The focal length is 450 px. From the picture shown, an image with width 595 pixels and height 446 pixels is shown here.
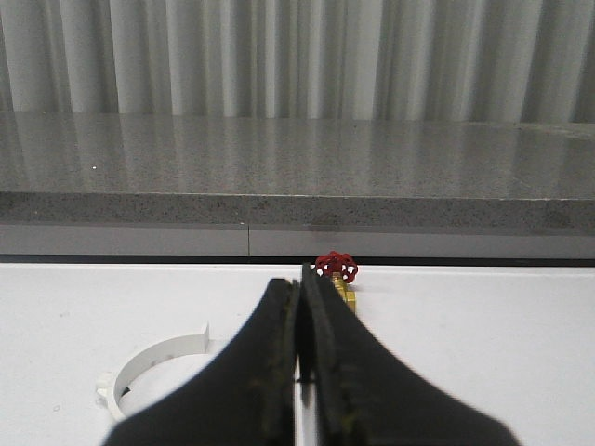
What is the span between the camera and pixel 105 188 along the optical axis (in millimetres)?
578

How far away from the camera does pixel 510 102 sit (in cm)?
112.4

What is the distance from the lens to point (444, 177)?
2.132 ft

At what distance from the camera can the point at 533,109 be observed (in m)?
1.14

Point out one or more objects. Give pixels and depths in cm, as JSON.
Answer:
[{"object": "red handwheel", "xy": [337, 269], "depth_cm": 52.9}]

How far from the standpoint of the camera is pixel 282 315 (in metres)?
0.10

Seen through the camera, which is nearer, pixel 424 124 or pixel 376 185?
pixel 376 185

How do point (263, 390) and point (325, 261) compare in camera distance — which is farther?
point (325, 261)

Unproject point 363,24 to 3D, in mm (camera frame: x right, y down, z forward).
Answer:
(150, -407, 1049)

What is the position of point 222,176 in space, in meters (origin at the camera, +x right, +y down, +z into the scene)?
(-0.105, -0.037, 0.632)

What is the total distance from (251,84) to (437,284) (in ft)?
2.37

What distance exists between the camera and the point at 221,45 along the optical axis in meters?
1.04

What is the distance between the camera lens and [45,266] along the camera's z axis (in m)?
0.59

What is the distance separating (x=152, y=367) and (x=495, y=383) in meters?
0.30

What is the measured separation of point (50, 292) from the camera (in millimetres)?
529

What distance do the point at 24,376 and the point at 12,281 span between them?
7.72 inches

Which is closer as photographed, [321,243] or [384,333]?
[384,333]

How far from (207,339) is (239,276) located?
12.8 cm
